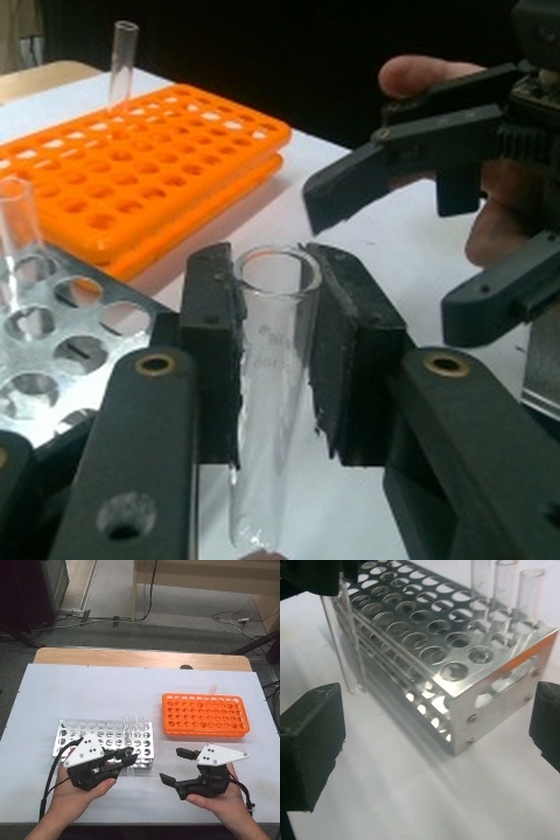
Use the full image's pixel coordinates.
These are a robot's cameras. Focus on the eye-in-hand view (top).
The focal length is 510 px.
Distance of point (188, 127) from the lens, in centimeters? Format: JSON
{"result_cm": 39.3}
Camera-to-point (252, 353) range, in centimeters? Format: JSON
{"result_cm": 8.9}
How far away does point (416, 41) sit from the point where this was shot, in centimeters? Format: JSON
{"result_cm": 100.1}
How far does the camera sit from point (316, 505), in centimeters? Format: JSON
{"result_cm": 22.9}
I'd like the distance from the camera to point (353, 85). Report lengths in centimeters. Format: JSON
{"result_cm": 109.3}
Distance between point (353, 85) and point (252, 353) please
Report lengths in centimeters. Format: JSON
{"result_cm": 110.2}
Estimate the distance between the camera and point (48, 229). Report lengths in centimeters. Format: JSON
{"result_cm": 26.8}
